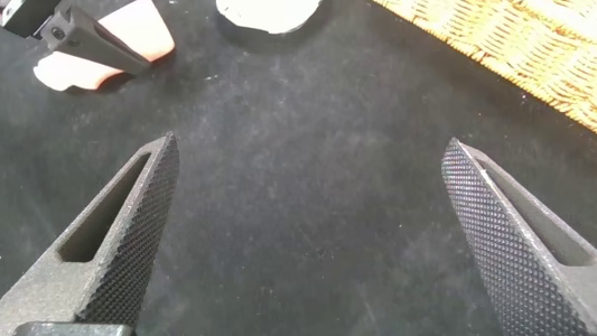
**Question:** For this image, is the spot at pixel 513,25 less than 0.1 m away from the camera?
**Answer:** nope

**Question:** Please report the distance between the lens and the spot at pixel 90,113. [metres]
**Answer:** approx. 0.301 m

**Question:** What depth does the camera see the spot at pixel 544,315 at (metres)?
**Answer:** approx. 0.082 m

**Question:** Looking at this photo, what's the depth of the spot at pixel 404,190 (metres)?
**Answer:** approx. 0.252 m

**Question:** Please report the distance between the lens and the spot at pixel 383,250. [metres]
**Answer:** approx. 0.239 m

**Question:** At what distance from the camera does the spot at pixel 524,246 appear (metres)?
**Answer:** approx. 0.089 m

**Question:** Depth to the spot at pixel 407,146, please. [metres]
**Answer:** approx. 0.263 m

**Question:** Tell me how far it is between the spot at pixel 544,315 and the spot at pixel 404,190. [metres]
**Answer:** approx. 0.172 m

